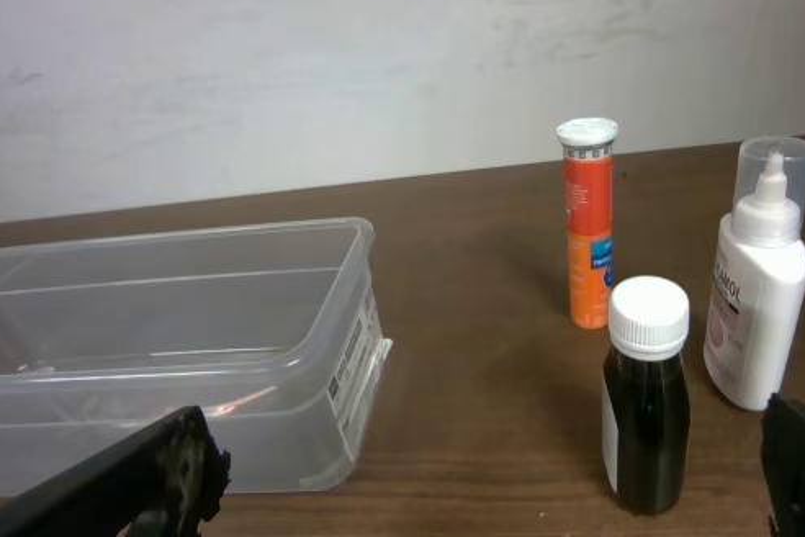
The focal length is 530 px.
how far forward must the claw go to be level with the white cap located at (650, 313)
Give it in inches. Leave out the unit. 3.9
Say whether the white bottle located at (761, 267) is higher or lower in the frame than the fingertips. Higher
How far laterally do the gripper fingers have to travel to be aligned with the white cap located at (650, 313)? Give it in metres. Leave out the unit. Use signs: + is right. +0.070
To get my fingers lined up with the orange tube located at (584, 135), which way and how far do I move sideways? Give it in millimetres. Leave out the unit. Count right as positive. +65
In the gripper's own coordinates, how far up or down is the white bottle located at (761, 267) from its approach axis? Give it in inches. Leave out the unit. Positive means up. -1.6
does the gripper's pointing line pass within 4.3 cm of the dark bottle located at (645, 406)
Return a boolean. False
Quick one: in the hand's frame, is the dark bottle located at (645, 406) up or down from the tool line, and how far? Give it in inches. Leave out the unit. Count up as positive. -3.1
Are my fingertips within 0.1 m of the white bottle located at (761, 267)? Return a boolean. False
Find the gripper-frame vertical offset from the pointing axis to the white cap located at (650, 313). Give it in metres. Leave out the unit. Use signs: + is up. -0.037
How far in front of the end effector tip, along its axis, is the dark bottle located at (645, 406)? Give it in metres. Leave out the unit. 0.095
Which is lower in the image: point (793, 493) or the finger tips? Point (793, 493)
